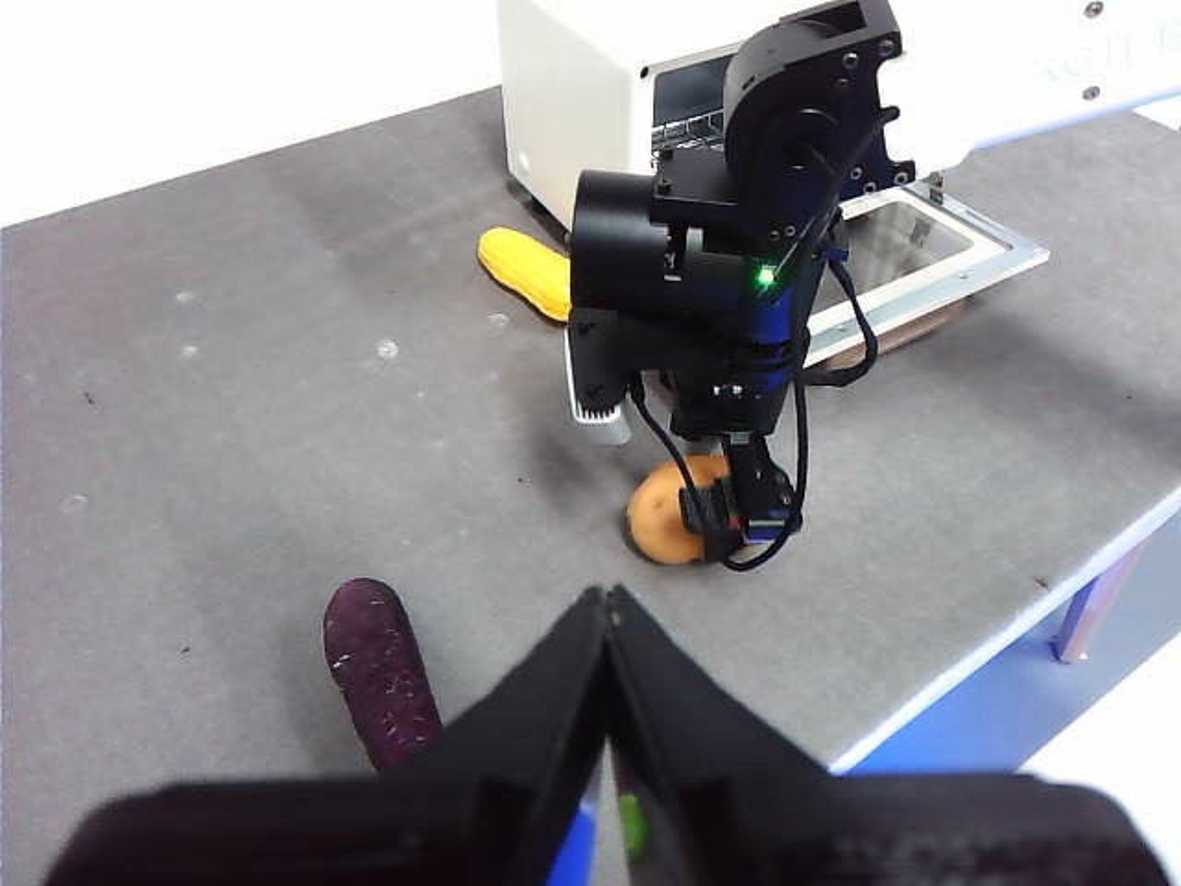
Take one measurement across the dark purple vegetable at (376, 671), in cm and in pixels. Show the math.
True size ≈ 4.4 cm
Endpoints: (336, 685), (421, 656)
Size in pixels = √((421 - 336)² + (685 - 656)²) = 90 px
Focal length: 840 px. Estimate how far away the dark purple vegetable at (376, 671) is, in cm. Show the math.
Distance from the camera = focal length · true size / size in pixels = 840 · 4.4 / 90 = 41.1 cm
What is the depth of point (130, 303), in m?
0.681
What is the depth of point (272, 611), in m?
0.489
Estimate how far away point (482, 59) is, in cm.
93.1
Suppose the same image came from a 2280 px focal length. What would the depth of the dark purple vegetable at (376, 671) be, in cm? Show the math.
Distance from the camera = focal length · true size / size in pixels = 2280 · 4.4 / 90 = 111.5 cm
